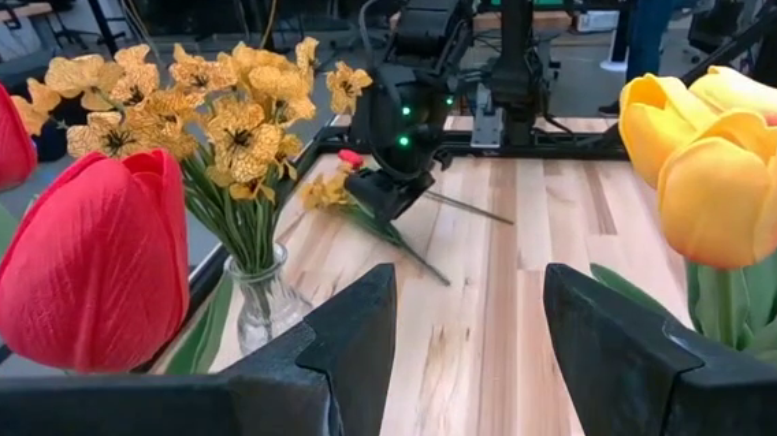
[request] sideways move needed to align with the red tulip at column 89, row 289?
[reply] Left 2.8 inches
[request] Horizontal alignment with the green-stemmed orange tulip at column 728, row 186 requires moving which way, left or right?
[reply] Right
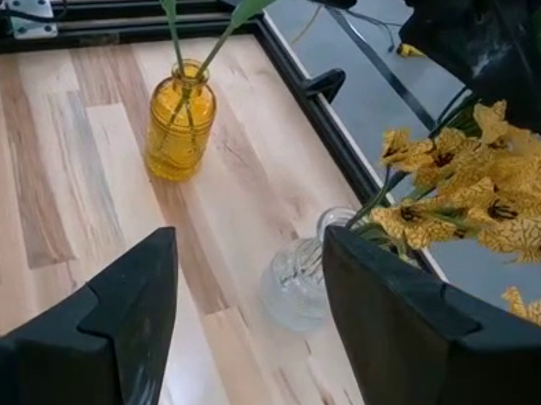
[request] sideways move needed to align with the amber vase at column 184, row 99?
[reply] Left 1.5 inches
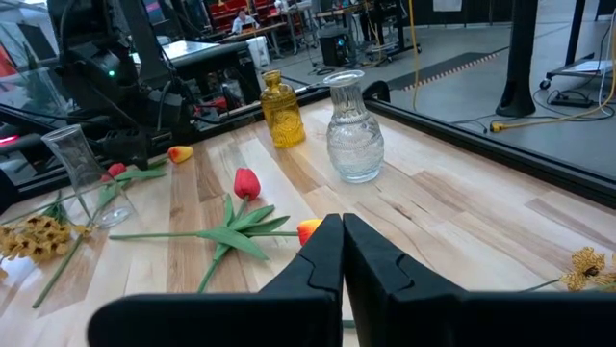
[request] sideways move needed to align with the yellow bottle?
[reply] Left 2.7 inches
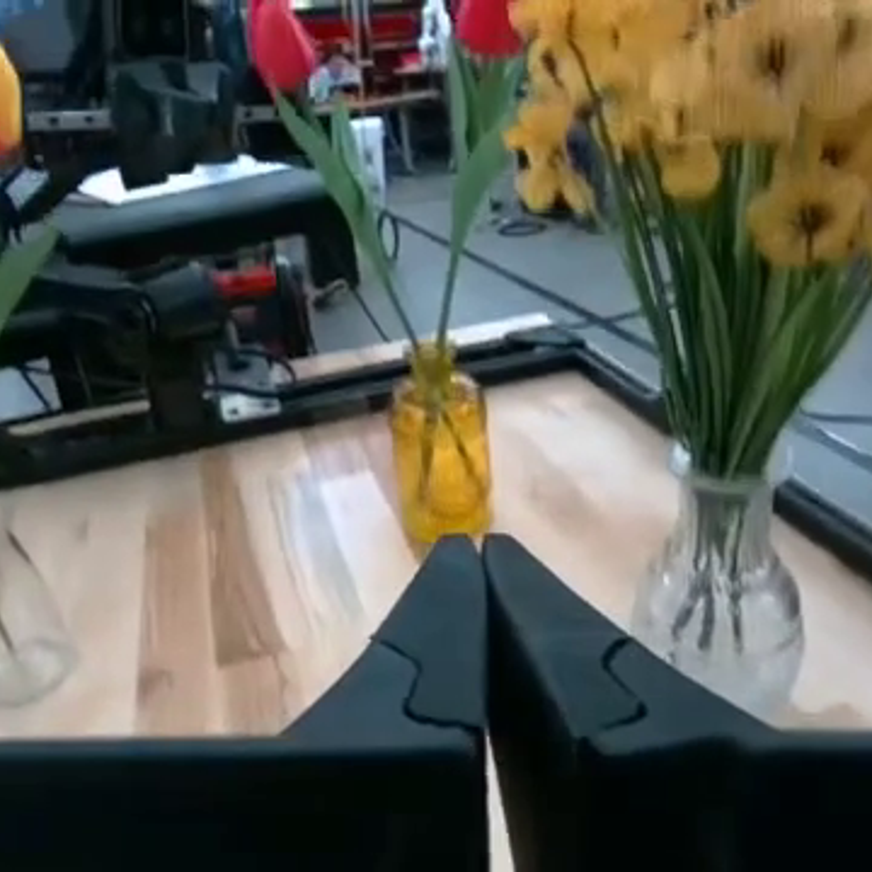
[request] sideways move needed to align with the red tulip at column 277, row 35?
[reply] Left 3.0 inches
